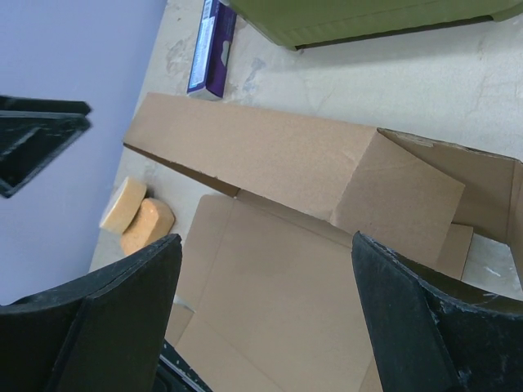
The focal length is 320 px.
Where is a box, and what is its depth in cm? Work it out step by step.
Position in the image: (218, 18)
Endpoints: (196, 47), (228, 53)
Apparent size = √((228 − 196)² + (53 − 47)²) = 33 px
Actual size ≈ 5.5 cm
Distance = focal length × actual size ÷ apparent size = 320 × 5.5 ÷ 33 = 53.3 cm
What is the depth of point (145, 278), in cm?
10.6
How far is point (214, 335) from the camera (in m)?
0.442
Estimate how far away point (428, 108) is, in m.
0.331
